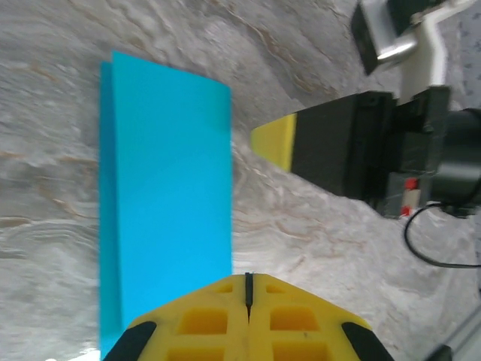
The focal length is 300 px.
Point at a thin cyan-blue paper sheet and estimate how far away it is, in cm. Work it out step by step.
Location: (166, 180)
Edges: (101, 205), (231, 205)
Apparent size = 231 − 101 = 130 px
Real size ≈ 9.2 cm
Distance = focal length × real size / apparent size = 300 × 9.2 / 130 = 21.2 cm
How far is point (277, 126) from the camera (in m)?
0.18
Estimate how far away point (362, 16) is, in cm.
18.1
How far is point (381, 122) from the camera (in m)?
0.17
